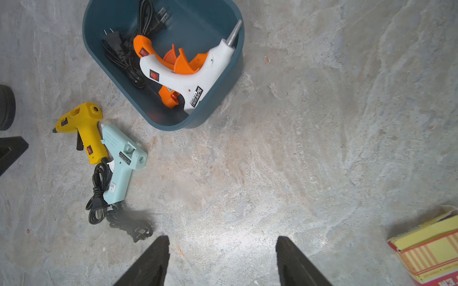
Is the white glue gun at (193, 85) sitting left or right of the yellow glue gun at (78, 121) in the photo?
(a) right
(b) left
a
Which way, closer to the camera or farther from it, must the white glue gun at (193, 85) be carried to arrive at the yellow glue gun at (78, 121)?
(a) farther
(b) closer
a
